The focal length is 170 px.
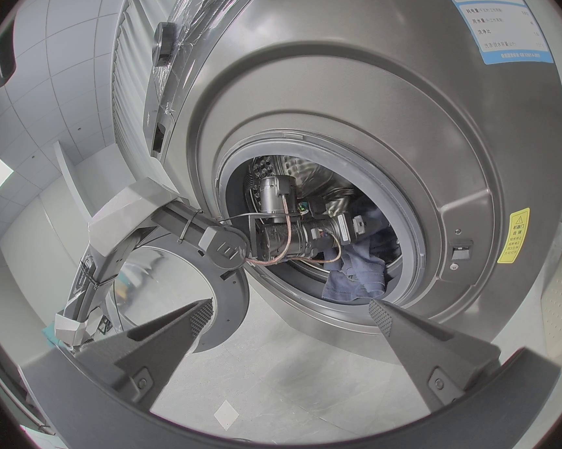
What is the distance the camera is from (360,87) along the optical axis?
0.08m

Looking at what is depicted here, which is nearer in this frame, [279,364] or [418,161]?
[418,161]

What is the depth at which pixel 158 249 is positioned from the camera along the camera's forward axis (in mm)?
307

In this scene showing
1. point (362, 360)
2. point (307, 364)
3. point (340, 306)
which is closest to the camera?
point (340, 306)

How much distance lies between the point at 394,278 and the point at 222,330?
1.379 feet

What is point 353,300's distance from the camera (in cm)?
28.2

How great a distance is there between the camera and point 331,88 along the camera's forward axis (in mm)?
94

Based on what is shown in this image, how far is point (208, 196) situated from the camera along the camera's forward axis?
0.32 metres

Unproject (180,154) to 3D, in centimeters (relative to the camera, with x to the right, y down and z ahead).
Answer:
(-17.9, -12.3, 26.1)

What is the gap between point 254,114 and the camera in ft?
0.47

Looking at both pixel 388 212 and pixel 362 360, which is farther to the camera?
pixel 362 360

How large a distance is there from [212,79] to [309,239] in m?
0.23

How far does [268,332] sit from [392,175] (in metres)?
0.78

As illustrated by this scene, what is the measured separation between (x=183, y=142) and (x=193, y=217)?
125 millimetres

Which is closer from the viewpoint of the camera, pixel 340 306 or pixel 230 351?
pixel 340 306

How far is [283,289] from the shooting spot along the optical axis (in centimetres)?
37.1

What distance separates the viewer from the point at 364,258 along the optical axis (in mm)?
278

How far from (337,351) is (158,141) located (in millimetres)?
760

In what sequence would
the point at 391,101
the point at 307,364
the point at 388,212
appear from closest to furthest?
the point at 391,101 → the point at 388,212 → the point at 307,364

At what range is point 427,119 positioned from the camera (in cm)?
7.1

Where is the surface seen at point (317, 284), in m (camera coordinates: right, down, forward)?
(0.078, 0.131, 0.357)

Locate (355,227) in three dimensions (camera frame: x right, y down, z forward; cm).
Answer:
(11.9, 0.6, 25.6)

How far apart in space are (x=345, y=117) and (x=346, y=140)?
0.058 feet
